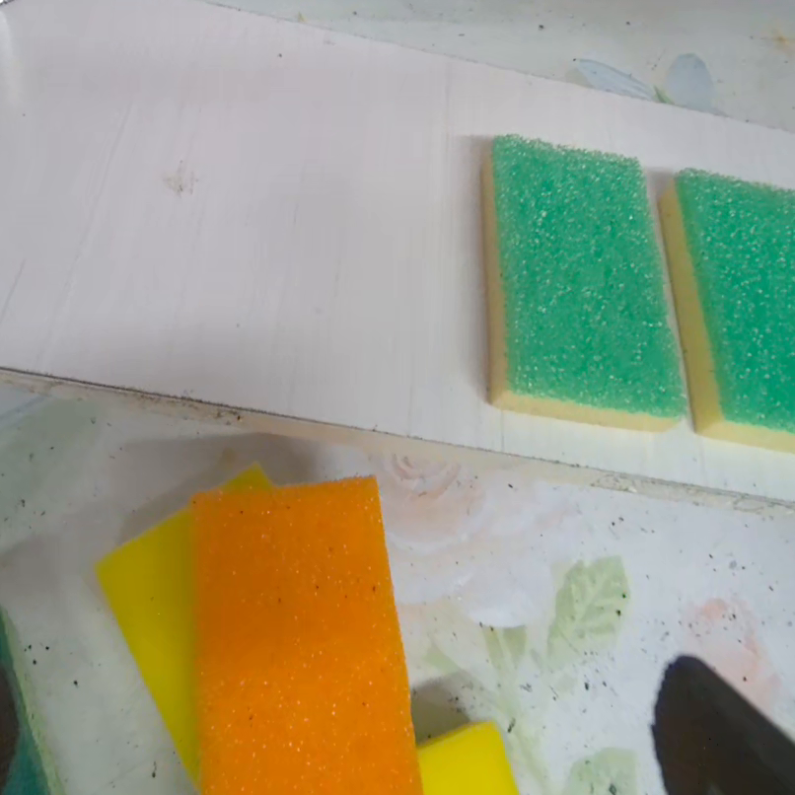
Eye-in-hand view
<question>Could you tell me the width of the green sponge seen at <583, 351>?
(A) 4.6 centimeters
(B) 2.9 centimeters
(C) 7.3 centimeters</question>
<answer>(C)</answer>
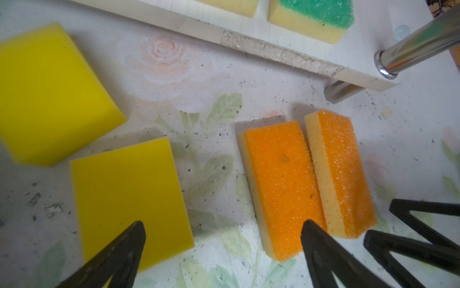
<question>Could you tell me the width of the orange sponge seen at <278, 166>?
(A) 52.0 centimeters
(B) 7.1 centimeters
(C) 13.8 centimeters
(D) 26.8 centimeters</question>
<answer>(B)</answer>
